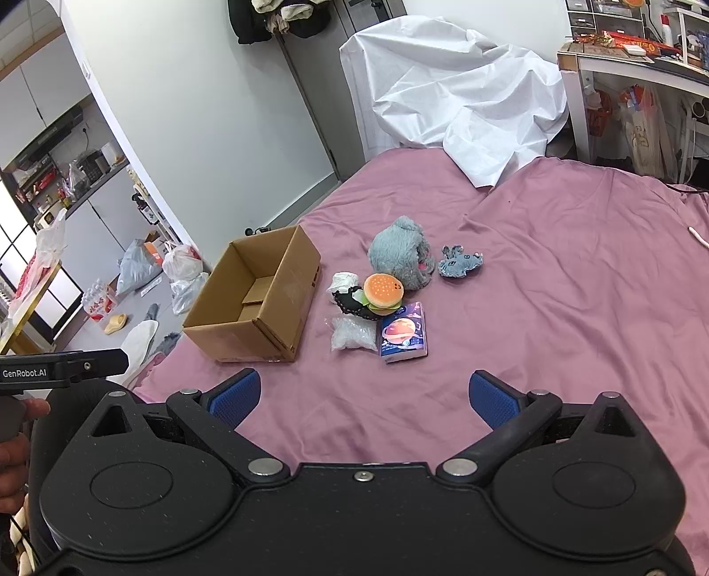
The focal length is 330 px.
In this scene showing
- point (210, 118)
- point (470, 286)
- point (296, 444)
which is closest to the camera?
point (296, 444)

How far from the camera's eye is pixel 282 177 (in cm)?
162.7

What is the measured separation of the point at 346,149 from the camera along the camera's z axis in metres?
1.675

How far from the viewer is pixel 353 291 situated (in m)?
0.426

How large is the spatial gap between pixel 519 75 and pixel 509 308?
0.612 m

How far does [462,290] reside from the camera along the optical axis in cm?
41.0

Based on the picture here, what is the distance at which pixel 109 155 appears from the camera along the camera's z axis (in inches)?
72.09

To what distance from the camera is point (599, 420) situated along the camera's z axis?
0.211 feet

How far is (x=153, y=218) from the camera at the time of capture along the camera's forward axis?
56.98 inches

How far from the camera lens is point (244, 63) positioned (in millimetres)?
1233

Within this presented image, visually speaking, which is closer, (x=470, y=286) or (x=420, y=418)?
(x=420, y=418)

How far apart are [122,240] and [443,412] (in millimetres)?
2588

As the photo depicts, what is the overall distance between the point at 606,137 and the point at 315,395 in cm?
106.6

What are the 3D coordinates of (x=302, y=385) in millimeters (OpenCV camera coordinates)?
(-76, 118, 403)

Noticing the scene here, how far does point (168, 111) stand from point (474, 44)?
3.980ft

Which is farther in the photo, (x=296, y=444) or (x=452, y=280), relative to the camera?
(x=452, y=280)

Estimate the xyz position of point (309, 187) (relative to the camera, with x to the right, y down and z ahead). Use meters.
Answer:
(-0.297, -0.585, 1.771)

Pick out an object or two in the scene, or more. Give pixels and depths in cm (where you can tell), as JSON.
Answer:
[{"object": "small grey-blue plush", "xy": [458, 262], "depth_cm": 42.0}, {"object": "clear bag", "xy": [354, 332]}, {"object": "burger plush", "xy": [383, 290], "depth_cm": 39.2}, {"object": "white wad", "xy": [343, 283]}, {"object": "blue tissue pack", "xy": [403, 339], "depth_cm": 36.9}, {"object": "grey plush", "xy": [401, 254], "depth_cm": 41.1}]
